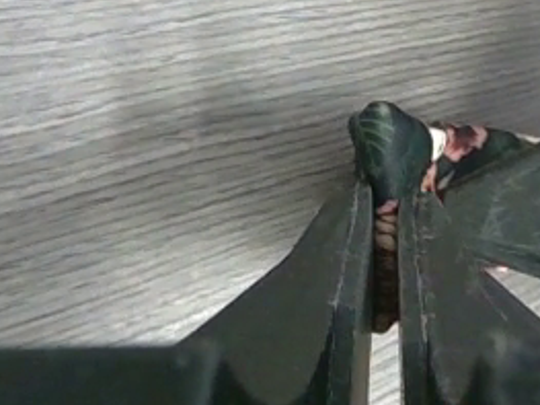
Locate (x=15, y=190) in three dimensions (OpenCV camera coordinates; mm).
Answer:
(-42, -3, 157)

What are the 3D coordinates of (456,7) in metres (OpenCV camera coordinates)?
(0.046, -0.048, 0.211)

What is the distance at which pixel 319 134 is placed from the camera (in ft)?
0.63

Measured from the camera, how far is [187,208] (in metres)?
0.18

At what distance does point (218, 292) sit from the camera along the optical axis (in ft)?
0.60

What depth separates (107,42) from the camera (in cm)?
16.2

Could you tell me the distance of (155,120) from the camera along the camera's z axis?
6.68 inches

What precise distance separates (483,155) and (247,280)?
0.06m

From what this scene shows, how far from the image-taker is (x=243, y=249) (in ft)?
0.60

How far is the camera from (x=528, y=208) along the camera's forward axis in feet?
0.63

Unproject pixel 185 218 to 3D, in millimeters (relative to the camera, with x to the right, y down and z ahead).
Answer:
(-15, 3, 176)

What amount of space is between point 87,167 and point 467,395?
130mm

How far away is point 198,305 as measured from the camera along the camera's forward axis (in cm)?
18.1

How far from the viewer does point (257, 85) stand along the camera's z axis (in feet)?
0.59
